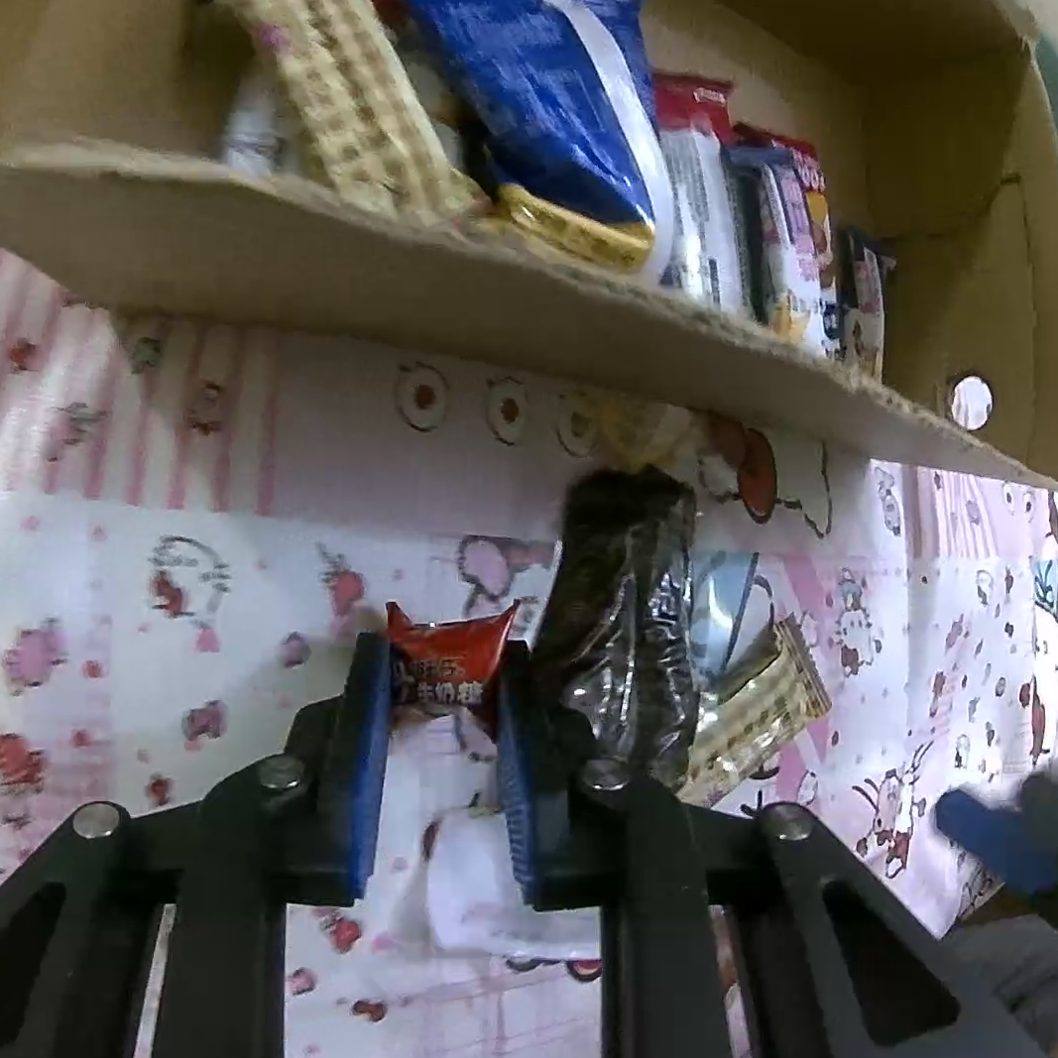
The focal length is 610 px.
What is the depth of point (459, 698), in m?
0.12
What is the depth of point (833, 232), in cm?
18.6
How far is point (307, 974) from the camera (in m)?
0.11
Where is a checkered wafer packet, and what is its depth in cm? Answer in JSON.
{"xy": [763, 711], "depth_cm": 15.2}
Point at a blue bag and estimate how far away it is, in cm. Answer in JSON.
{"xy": [534, 85], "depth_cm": 11.5}
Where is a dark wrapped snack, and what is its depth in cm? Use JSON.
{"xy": [628, 620], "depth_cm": 14.4}
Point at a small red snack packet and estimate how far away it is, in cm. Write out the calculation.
Location: (451, 690)
Opposite edges: (452, 622), (452, 708)
Size in the image = 708 - 622 = 86 px
Actual size ≈ 1.7 cm
Depth = focal length * actual size / size in the image = 610 * 1.7 / 86 = 12.1 cm
